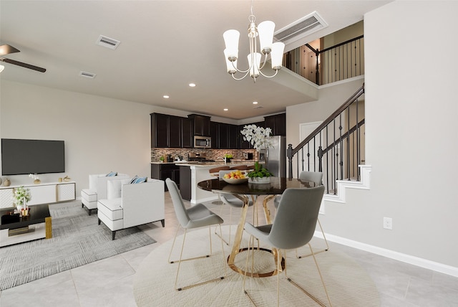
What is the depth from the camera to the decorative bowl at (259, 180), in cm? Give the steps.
Edges: (248, 181), (270, 179)
True span parallel to the image plane: about 24.0 cm
Span in the image = sqrt((270 - 248)^2 + (181 - 179)^2) = 22 px
Focal length: about 210 px
Depth = focal length * true span / span in the image = 210 * 24.0 / 22 = 229.1 cm
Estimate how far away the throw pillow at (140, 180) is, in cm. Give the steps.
Edges: (131, 181), (147, 179)
True span parallel to the image plane: about 26.2 cm
Span in the image = sqrt((147 - 131)^2 + (181 - 179)^2) = 16 px
Depth = focal length * true span / span in the image = 210 * 26.2 / 16 = 343.9 cm
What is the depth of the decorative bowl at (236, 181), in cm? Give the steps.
Edges: (222, 180), (247, 180)
True span parallel to the image plane: about 26.0 cm
Span in the image = 247 - 222 = 25 px
Depth = focal length * true span / span in the image = 210 * 26.0 / 25 = 218.4 cm
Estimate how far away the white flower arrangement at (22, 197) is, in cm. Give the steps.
Edges: (21, 186), (21, 205)
True span parallel to the image plane: about 27.1 cm
Span in the image = 205 - 186 = 19 px
Depth = focal length * true span / span in the image = 210 * 27.1 / 19 = 299.5 cm
